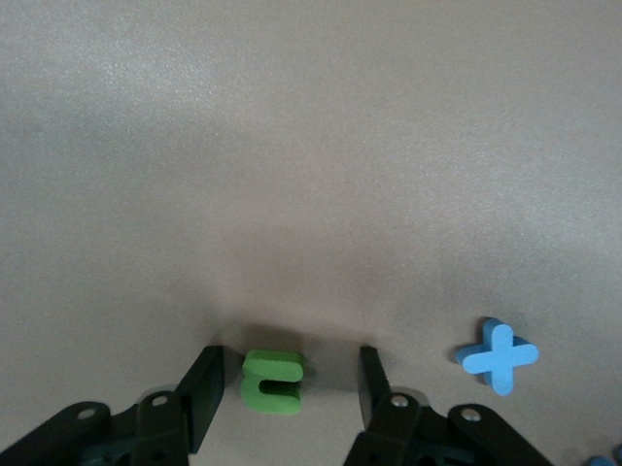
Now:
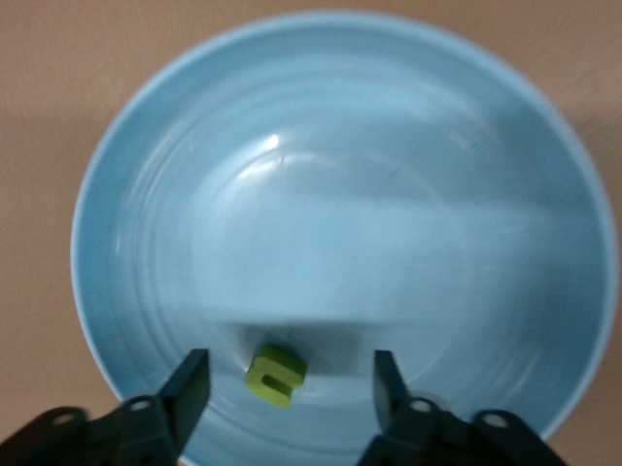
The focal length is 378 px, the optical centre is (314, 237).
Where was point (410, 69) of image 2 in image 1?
out of view
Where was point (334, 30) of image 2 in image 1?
out of view
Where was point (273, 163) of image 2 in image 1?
out of view
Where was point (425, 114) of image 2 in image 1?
out of view
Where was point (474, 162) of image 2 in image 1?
out of view
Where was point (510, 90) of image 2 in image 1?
out of view
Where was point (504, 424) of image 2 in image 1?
on the gripper
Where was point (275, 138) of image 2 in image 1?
out of view
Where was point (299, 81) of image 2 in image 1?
out of view
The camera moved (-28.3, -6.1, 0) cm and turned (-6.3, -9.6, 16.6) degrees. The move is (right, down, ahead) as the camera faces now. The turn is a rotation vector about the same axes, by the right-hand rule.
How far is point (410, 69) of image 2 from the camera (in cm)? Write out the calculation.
In image 1: out of view, so can't triangulate
Depth by eye ~ 12.3 cm
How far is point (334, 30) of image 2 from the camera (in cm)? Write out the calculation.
In image 1: out of view, so can't triangulate
Depth by eye ~ 11.5 cm
